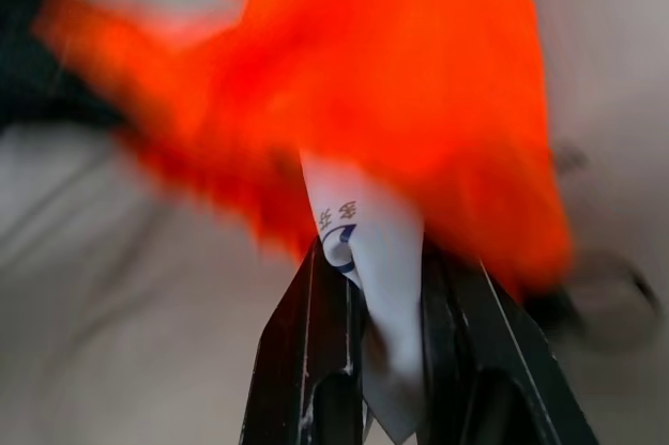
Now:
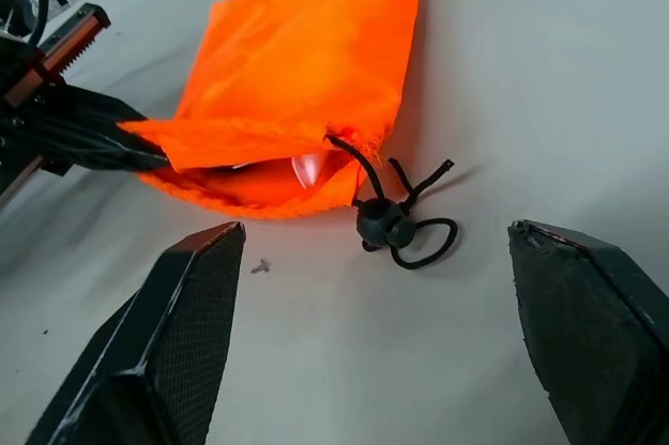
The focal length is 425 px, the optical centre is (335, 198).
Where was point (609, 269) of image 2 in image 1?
on the gripper
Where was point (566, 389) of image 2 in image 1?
on the gripper
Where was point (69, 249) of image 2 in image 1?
[80, 340]
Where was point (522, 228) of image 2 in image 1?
on the gripper
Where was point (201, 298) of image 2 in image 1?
on the gripper
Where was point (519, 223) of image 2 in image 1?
on the gripper
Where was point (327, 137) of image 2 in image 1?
moved
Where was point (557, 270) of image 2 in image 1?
on the gripper
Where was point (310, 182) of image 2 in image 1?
moved
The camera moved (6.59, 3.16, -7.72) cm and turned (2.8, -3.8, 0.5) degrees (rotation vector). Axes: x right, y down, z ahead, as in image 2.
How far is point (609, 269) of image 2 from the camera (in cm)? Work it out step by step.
Match in image 1: it moves with the camera, so can't triangulate
Depth by eye ≈ 6.8 cm
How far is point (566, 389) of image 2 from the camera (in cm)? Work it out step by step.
Match in image 1: it moves with the camera, so can't triangulate
Depth by eye ≈ 7.3 cm
